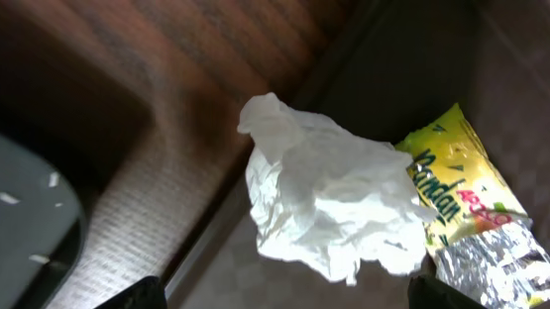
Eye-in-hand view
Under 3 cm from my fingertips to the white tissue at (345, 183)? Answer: No
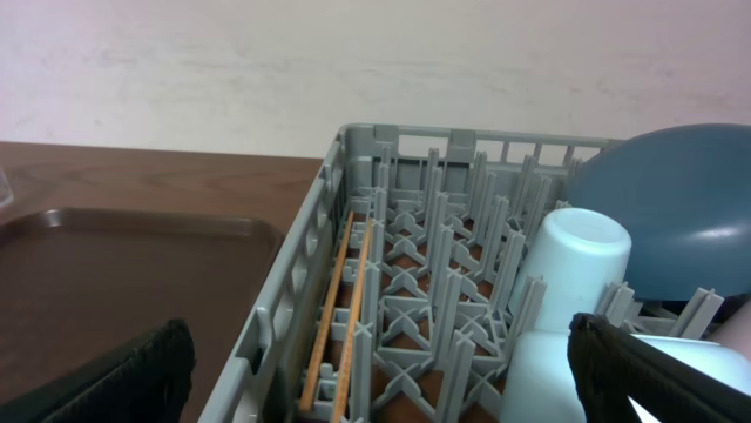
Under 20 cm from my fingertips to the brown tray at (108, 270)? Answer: No
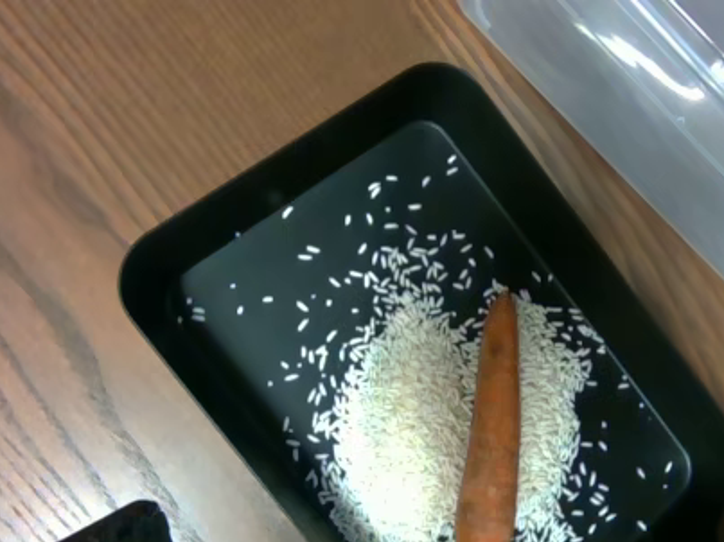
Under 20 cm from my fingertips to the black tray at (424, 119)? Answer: No
